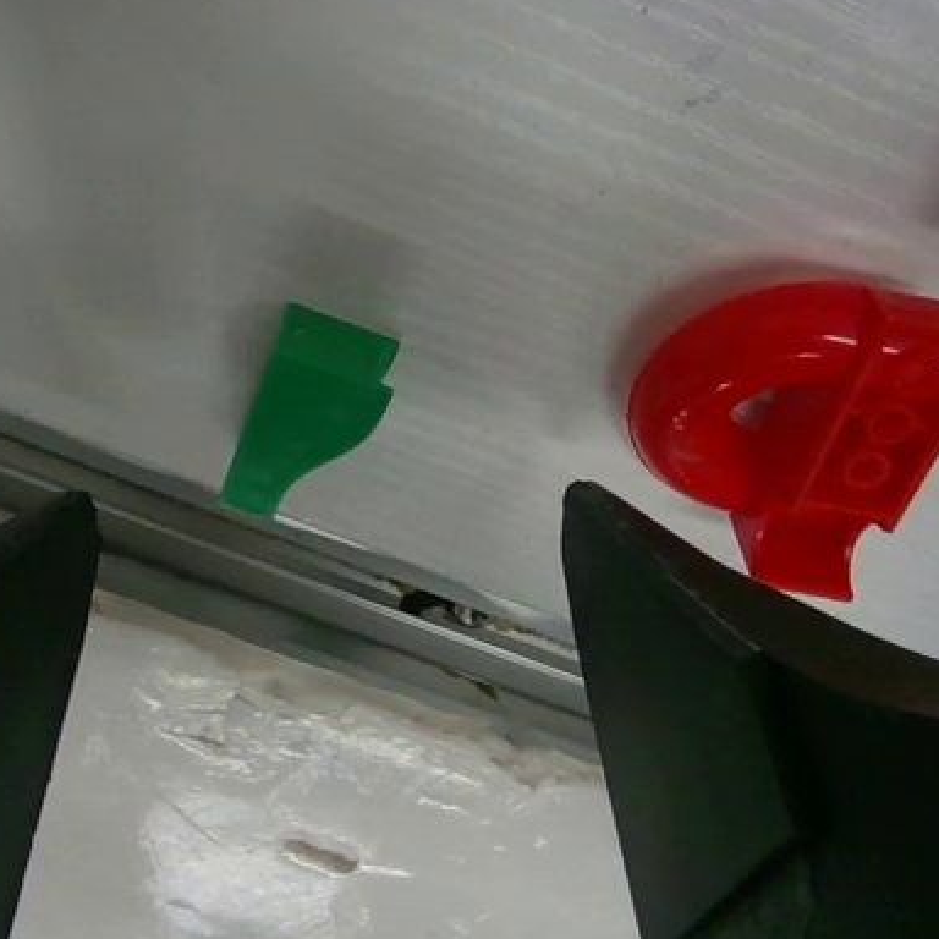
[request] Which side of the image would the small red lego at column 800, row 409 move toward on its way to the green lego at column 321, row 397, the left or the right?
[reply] left
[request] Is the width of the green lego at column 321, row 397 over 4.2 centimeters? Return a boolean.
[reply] False
